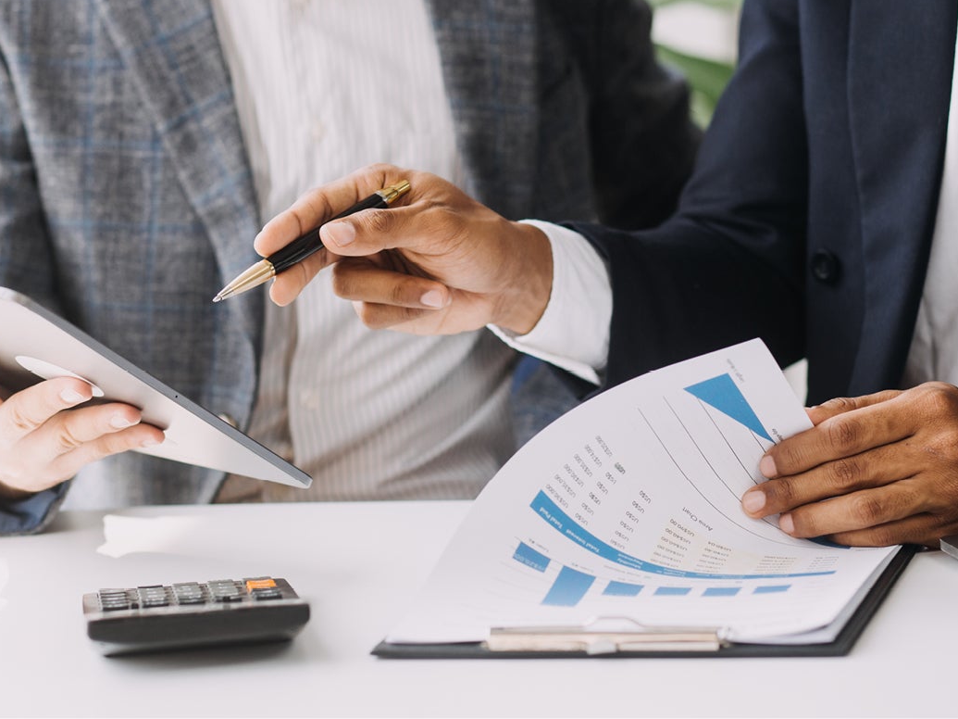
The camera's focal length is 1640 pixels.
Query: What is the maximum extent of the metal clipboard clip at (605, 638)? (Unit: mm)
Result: 107 mm
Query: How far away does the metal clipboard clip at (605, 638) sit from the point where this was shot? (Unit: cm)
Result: 73.0 cm
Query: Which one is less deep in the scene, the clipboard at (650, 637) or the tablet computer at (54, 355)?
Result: the clipboard
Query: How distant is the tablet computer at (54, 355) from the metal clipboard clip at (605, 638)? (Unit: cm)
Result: 31.9 cm
